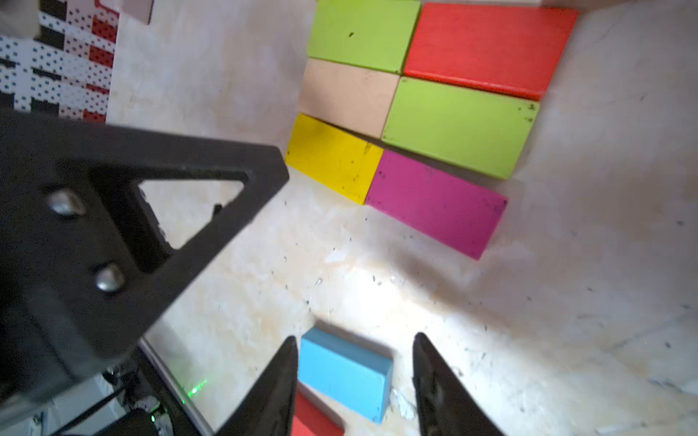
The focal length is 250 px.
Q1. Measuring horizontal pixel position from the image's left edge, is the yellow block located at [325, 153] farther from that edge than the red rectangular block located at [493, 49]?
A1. no

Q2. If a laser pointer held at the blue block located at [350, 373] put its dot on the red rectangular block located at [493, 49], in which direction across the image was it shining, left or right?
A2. right

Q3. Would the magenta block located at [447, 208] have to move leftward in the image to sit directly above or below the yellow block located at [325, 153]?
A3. yes

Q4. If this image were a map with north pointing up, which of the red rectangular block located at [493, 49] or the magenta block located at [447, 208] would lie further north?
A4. the red rectangular block

